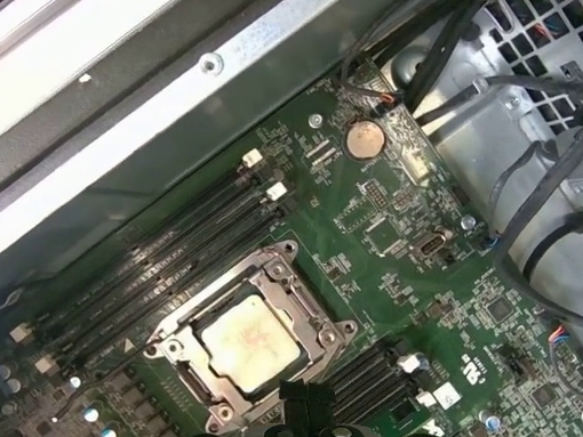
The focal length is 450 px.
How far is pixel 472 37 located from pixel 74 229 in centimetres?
23.9

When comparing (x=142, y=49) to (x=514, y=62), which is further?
(x=514, y=62)

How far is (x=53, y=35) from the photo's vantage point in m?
0.259

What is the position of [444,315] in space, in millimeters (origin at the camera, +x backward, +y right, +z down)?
(-258, 87, 55)

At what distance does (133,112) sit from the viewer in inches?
3.74

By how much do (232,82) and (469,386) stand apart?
0.236 meters

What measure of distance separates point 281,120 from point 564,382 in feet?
0.701

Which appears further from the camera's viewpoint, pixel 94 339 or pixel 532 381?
pixel 532 381

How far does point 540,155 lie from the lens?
0.271 m

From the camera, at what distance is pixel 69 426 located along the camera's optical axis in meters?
0.246

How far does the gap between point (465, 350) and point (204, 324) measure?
15.0cm

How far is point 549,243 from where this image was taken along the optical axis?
0.262 m

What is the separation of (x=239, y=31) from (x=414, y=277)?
19.4cm

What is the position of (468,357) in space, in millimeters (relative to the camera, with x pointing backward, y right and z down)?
(-260, 102, 80)

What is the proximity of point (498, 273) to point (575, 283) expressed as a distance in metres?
0.058

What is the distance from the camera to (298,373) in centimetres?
24.7

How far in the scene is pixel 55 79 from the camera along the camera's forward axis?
261mm

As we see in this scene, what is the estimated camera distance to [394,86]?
0.875 ft

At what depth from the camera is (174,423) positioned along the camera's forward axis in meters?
0.250

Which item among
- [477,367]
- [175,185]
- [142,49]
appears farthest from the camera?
[477,367]

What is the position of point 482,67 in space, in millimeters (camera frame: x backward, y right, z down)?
(-271, 113, -89)

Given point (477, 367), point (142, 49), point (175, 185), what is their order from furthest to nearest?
point (477, 367), point (175, 185), point (142, 49)
